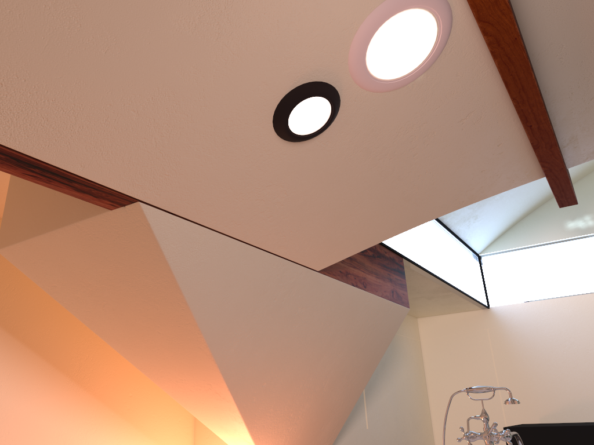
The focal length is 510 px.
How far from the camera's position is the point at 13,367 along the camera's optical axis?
247 centimetres

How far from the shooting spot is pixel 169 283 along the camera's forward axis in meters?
1.85

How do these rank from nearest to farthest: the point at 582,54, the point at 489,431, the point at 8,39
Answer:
1. the point at 8,39
2. the point at 582,54
3. the point at 489,431

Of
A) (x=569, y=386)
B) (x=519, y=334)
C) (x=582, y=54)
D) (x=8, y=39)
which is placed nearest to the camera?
(x=8, y=39)

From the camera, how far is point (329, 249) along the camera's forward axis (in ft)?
7.69

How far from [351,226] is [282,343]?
67cm

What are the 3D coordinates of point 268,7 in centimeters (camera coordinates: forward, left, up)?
(132, 7, 61)

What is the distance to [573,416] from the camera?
4.81 metres

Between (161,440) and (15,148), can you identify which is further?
(161,440)

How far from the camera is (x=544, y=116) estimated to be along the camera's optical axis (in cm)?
213

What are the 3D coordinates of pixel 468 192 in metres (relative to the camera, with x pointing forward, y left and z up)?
(2.54, -0.85, 0.25)

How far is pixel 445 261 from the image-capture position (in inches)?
182

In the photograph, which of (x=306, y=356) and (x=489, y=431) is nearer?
(x=489, y=431)

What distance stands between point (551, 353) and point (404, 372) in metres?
1.44

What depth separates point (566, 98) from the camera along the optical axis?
7.31ft

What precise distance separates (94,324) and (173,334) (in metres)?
0.38

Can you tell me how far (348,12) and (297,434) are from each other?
238 centimetres

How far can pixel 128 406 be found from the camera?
9.78 ft

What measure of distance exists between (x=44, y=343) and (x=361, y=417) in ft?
8.41

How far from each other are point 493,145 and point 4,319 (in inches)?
95.9

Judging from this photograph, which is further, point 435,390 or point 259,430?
point 435,390

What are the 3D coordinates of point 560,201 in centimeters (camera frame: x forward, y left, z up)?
(301, -154, 24)

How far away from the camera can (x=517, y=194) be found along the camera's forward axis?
16.5ft
